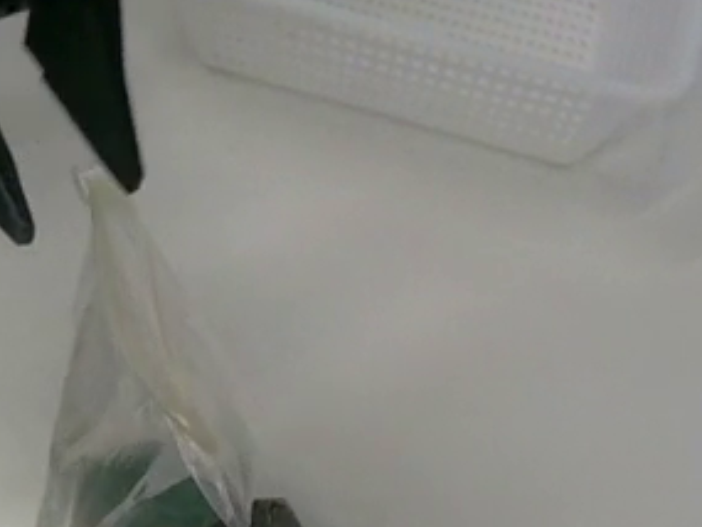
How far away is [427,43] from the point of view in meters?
0.583

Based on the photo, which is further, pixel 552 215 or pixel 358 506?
pixel 552 215

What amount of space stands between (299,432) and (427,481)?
7.5cm

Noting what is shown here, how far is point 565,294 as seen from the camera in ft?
2.022

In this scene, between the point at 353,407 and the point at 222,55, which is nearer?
the point at 353,407

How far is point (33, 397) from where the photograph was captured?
1.704ft

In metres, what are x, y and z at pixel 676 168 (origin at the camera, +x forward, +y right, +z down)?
(0.697, 0.223, -0.063)

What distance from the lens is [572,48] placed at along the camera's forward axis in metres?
0.751

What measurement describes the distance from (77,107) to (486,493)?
300 mm

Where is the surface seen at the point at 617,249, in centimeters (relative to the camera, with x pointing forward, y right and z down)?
(64.5, 17.1, -0.7)

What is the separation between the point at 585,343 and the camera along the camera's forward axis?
596 mm

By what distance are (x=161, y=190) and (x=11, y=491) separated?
0.221 metres

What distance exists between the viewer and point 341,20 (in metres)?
0.584

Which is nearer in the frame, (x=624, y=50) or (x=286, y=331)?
(x=286, y=331)

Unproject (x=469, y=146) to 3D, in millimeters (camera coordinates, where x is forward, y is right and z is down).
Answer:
(681, 79, -78)

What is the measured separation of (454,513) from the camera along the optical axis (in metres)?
0.515

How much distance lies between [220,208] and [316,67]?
0.114 metres

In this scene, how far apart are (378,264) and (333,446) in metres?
0.131

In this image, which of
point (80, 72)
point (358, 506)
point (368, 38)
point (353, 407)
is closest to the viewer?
point (80, 72)

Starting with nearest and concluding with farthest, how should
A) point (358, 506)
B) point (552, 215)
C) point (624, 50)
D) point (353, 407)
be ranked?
point (358, 506) → point (353, 407) → point (552, 215) → point (624, 50)

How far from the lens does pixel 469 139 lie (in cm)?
68.1

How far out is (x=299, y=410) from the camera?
540mm

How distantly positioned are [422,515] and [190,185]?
260 millimetres
